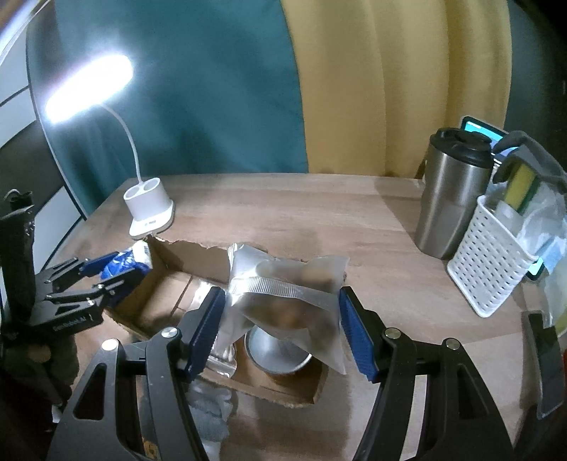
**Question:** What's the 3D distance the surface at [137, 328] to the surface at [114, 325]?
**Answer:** 2.6 inches or so.

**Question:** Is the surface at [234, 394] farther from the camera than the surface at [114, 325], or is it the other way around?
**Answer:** The surface at [114, 325].

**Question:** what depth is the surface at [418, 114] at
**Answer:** Around 12.3 inches.

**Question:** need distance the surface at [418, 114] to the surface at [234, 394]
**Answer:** About 20.3 inches, straight-line.

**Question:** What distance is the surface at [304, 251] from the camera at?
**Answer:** Roughly 11.9 inches from the viewpoint.

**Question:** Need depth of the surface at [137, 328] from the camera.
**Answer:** Looks like 8.5 inches.

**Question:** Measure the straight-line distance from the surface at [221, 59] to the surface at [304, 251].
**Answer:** ~14.5 inches

